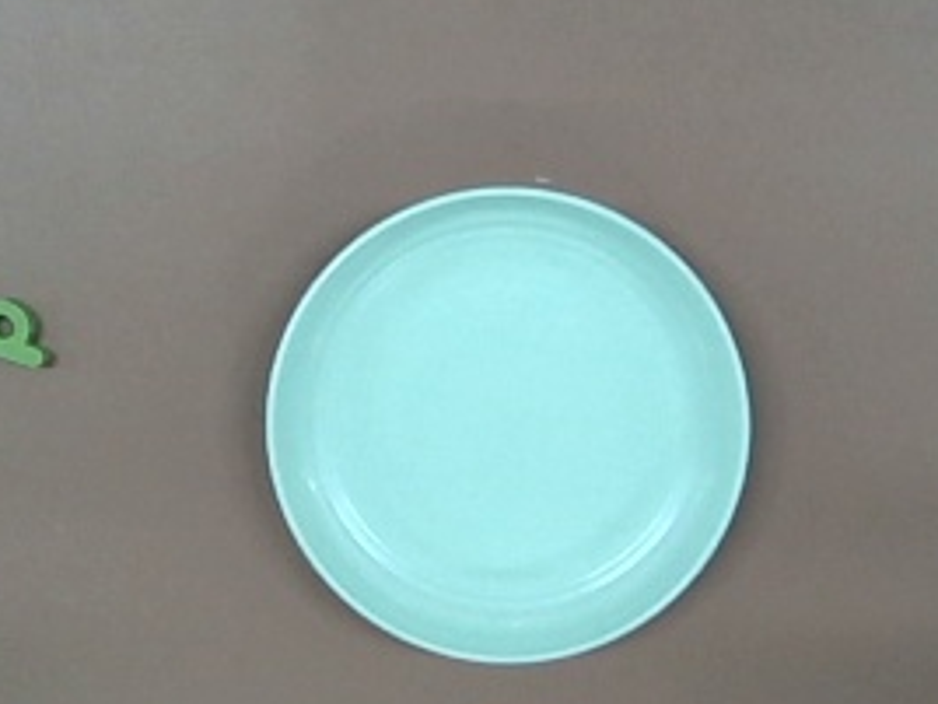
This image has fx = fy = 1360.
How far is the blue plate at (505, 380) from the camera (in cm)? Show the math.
Real size ≈ 19.7 cm
Edge pixels: (267, 427), (747, 427)
Apparent size = 747 - 267 = 480 px
Depth = focal length * real size / apparent size = 1360 * 19.7 / 480 = 55.8 cm
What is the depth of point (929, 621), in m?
0.589
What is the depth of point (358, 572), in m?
0.578
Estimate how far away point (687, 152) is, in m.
0.563
